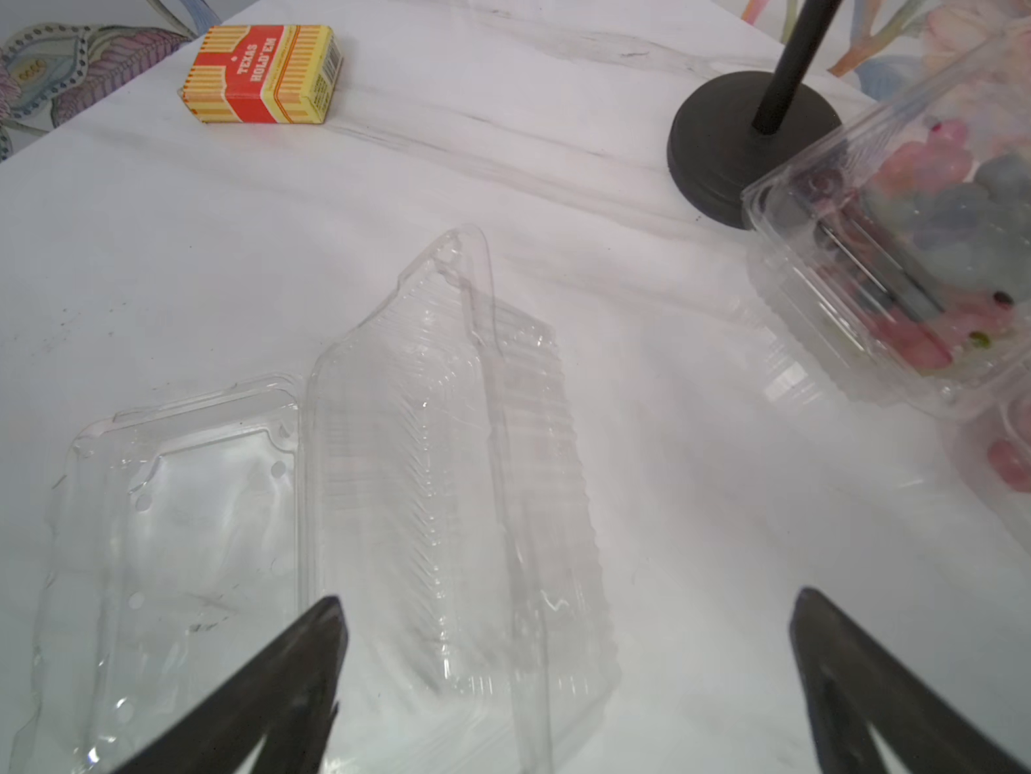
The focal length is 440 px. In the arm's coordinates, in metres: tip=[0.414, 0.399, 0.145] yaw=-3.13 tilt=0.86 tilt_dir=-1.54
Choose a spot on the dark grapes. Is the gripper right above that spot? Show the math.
Dark grapes: at (970, 225)
Spot straight below the gripper: (569, 601)
Error right in the picture: about 0.177 m
Error up in the picture: about 0.145 m
Picture right, in the arm's axes = (cos(yaw), sin(yaw)) = (cos(-3.13), sin(-3.13)) = (-1.000, -0.012)
Picture up, in the arm's axes = (-sin(yaw), cos(yaw)) = (0.012, -1.000)
Move = error right * picture right + error up * picture up = 0.177 * (-1.000, -0.012) + 0.145 * (0.012, -1.000) = (-0.175, -0.147) m
New position = tip + move = (0.414, 0.399) + (-0.175, -0.147) = (0.239, 0.252) m
Length of the move = sqrt((-0.175)^2 + (-0.147)^2) = 0.229 m
Lined up (within 0.02 m)? 0.229 >= 0.02, so no
